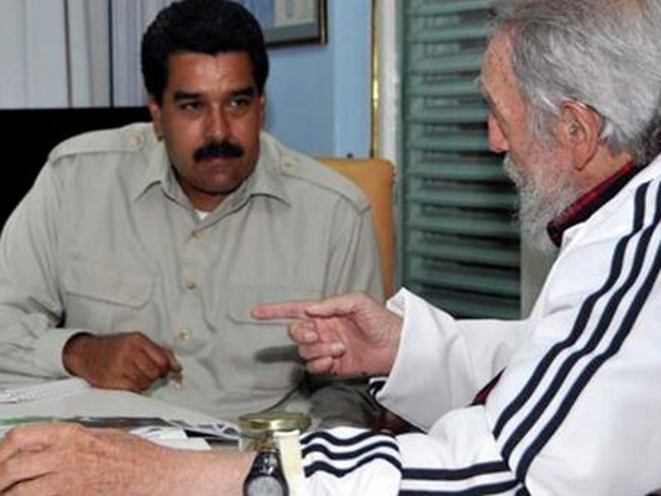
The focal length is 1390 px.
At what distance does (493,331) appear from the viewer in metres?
2.17

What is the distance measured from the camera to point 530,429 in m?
1.45

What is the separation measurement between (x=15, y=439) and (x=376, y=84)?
2518mm

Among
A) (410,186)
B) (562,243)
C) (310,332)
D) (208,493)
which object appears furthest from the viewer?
(410,186)

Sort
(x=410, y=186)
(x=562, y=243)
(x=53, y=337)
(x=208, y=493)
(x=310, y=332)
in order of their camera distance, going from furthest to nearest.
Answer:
(x=410, y=186), (x=53, y=337), (x=310, y=332), (x=562, y=243), (x=208, y=493)

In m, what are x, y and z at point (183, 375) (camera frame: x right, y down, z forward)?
(-0.29, 0.25, 2.75)

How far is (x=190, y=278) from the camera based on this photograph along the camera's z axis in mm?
2822

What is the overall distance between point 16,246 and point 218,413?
554mm

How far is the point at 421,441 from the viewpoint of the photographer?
153cm

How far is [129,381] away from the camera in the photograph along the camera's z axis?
94.2 inches

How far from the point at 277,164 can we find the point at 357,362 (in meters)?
0.86

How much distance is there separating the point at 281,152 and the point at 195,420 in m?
0.98

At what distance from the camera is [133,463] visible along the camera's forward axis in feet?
4.98

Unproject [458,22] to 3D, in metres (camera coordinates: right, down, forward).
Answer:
(0.35, -0.61, 3.77)

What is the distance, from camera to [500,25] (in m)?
1.80

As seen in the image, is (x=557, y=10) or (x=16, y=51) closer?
(x=557, y=10)

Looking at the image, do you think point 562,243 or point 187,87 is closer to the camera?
point 562,243

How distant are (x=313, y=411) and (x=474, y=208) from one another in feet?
4.51

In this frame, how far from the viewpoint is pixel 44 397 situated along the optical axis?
2299mm

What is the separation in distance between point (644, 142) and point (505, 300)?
2.05 m

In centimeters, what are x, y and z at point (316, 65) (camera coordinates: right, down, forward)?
(-4, -54, 407)

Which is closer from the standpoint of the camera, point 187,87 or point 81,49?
point 187,87

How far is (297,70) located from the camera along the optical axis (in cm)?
415
